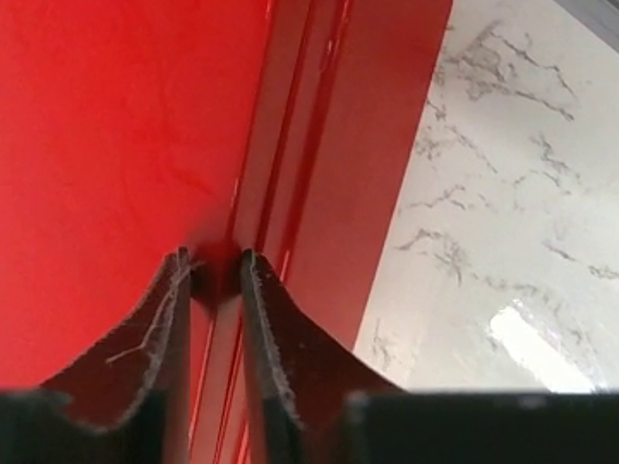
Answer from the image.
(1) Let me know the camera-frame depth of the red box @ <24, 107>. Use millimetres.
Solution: That's 169 mm.
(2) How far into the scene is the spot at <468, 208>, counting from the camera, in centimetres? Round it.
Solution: Somewhere near 19 cm.
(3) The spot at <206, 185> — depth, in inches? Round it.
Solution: About 5 in.
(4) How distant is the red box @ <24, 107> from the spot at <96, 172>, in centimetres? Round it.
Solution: Somewhere around 3 cm.
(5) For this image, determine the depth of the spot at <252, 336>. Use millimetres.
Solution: It's about 104 mm away.
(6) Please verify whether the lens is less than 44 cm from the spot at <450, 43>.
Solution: Yes
